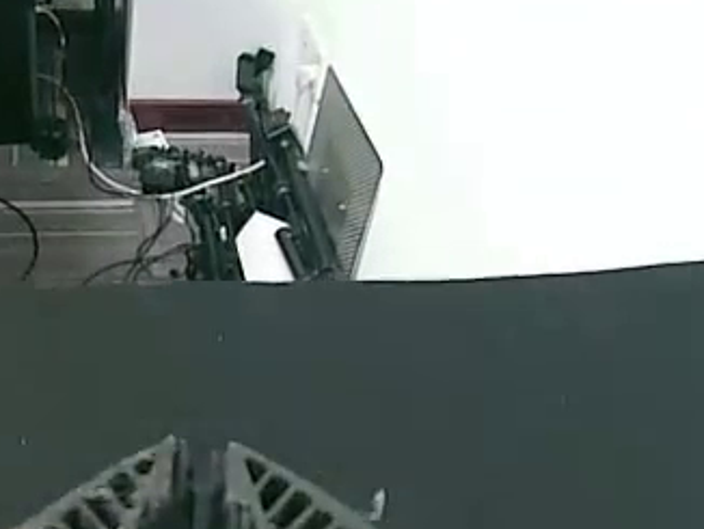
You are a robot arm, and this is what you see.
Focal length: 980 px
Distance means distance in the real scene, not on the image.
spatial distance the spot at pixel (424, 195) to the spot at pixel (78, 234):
85.5 centimetres.
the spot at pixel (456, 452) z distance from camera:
51.0 centimetres.
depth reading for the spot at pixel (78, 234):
171.2 centimetres.
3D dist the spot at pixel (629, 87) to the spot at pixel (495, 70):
19.0 centimetres.
